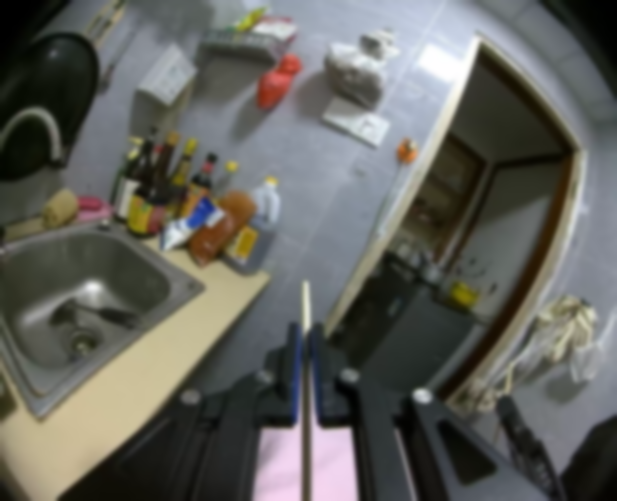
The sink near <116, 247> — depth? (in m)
approximately 0.425 meters
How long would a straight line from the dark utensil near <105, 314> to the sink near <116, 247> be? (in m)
approximately 0.233 meters
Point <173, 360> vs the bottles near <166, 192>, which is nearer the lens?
point <173, 360>
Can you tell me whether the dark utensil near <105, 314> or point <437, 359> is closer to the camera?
the dark utensil near <105, 314>
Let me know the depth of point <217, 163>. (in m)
approximately 0.612 meters
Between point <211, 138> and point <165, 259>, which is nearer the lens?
point <165, 259>
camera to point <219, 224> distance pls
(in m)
approximately 0.525 meters
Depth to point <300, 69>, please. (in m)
approximately 0.483 meters
